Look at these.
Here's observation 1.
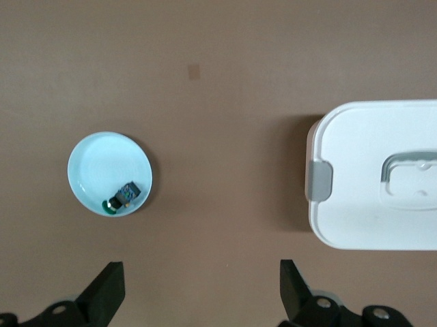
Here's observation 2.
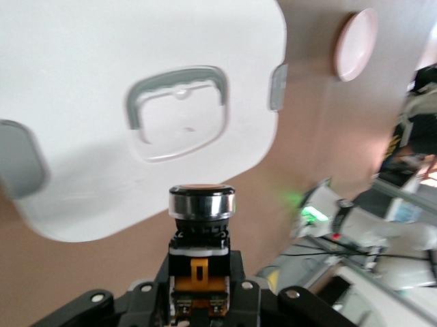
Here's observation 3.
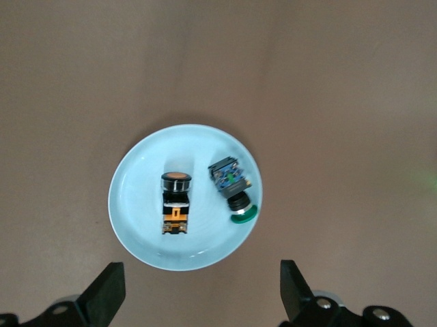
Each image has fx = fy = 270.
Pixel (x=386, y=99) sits 38.7 cm from the camera.
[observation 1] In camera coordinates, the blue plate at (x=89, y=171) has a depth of 58.1 cm.
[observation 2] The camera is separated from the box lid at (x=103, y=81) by 22.4 cm.
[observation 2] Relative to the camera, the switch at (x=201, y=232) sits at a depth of 13.4 cm.
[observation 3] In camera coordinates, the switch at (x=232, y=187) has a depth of 31.6 cm.
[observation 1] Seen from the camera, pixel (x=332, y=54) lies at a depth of 51.5 cm.
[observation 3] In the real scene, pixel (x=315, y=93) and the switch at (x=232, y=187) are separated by 17.1 cm, point to point.
